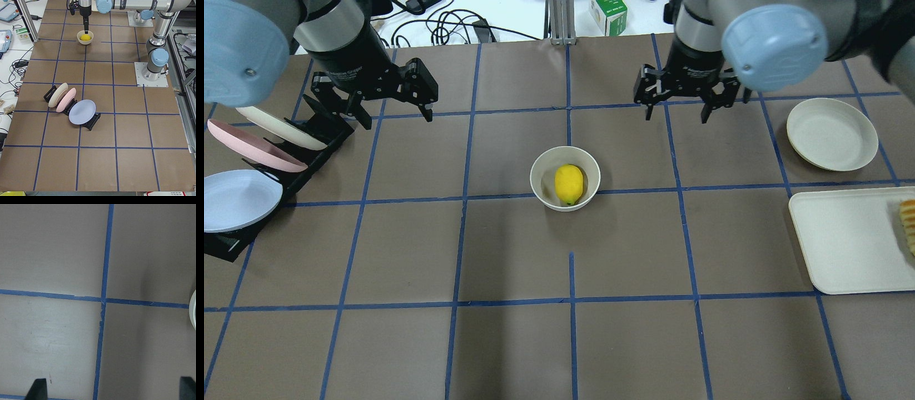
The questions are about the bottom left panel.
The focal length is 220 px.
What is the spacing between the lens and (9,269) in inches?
17.66

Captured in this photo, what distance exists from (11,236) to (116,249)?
21.6 cm

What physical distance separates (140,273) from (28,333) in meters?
0.271

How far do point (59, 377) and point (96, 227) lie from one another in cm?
33.3

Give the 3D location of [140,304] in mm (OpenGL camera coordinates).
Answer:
(90, -4, -462)

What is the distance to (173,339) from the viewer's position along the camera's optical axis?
0.473m

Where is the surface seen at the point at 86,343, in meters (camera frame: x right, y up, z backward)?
(-0.026, -0.091, -0.471)

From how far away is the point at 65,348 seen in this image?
47.1 centimetres

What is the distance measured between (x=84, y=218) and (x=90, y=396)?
1.261 feet

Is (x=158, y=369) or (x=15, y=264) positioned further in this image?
(x=158, y=369)

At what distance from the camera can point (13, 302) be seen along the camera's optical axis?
17.98 inches

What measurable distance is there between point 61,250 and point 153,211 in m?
0.202

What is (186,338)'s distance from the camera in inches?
18.63

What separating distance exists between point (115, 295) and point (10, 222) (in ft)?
0.853

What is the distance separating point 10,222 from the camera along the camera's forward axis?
17.20 inches

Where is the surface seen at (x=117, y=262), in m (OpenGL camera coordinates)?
(0.040, 0.082, -0.450)

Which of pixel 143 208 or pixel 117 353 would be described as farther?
pixel 117 353

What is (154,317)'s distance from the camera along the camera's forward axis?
466 millimetres

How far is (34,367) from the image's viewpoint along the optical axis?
1.560 feet

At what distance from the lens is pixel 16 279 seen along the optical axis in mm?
451
